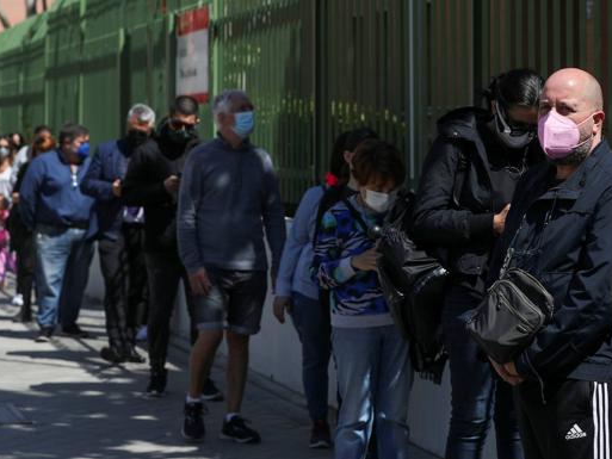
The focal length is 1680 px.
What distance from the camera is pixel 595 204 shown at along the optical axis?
5.23 meters

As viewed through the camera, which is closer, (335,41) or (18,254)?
(335,41)

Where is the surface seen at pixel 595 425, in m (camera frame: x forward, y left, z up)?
(5.19, -0.89, -0.60)

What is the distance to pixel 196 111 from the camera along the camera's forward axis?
36.4ft

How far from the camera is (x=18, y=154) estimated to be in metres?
19.5

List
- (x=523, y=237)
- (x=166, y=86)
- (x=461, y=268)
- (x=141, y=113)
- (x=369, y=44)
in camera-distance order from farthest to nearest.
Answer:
(x=166, y=86)
(x=141, y=113)
(x=369, y=44)
(x=461, y=268)
(x=523, y=237)

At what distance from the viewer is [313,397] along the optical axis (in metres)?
9.11

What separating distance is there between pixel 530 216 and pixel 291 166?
7053mm

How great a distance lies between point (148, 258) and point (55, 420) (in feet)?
4.18

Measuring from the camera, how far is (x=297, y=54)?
39.7 ft

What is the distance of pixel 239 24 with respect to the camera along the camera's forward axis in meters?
13.7

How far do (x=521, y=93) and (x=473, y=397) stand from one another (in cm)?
120

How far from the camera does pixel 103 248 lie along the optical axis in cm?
1286

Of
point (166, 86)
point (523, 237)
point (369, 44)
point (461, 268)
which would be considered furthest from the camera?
point (166, 86)

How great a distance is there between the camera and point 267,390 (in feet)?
37.4

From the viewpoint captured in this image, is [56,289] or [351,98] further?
[56,289]

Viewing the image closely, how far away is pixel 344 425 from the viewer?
7.21m

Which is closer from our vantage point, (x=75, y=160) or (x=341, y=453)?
(x=341, y=453)

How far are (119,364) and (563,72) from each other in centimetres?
782

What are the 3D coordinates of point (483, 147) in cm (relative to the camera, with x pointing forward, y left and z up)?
(668, -70, 33)

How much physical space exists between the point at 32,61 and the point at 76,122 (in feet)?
14.9

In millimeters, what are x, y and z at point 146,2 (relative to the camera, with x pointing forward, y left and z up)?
(16845, 1603, 2273)

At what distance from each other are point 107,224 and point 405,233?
6377 millimetres
